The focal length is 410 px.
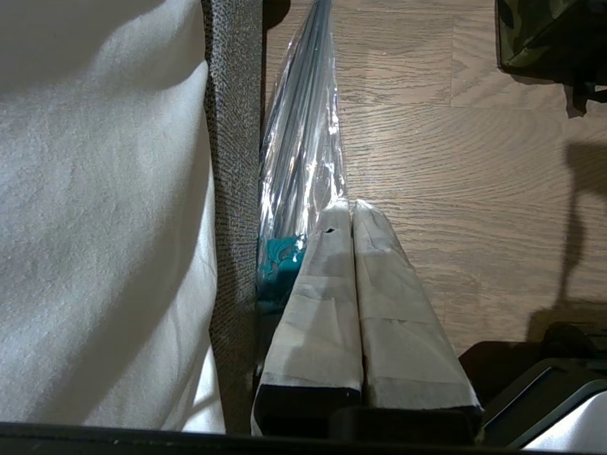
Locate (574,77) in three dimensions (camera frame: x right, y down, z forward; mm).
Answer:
(367, -203, 542)

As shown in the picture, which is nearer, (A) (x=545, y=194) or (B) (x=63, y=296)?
(B) (x=63, y=296)

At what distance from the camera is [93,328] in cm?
12.3

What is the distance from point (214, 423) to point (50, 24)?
0.221 meters

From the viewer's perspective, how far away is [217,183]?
27.8cm

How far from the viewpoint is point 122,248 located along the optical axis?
0.458 feet

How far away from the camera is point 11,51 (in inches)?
4.01

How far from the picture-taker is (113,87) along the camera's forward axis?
5.96 inches

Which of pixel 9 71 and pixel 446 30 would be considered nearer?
pixel 9 71

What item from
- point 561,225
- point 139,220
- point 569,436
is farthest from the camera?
point 561,225

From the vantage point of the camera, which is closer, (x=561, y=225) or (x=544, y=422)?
(x=544, y=422)

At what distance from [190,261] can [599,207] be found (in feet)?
1.945

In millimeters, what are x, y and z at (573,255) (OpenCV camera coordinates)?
(384, 40, 566)

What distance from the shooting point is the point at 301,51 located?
22.18 inches

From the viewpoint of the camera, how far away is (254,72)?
0.418m

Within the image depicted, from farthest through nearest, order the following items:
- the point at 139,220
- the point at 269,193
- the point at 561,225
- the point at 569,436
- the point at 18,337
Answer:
the point at 561,225 > the point at 269,193 > the point at 569,436 > the point at 139,220 > the point at 18,337

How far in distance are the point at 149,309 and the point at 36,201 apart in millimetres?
77

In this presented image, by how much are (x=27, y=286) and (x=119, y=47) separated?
9.8 centimetres

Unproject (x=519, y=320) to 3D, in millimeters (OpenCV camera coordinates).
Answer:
(308, 132, 570)

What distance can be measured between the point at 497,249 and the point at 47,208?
1.892 feet

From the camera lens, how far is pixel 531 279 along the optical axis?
0.569 m

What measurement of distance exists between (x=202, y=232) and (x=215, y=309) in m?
0.066

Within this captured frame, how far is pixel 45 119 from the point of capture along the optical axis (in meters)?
0.114
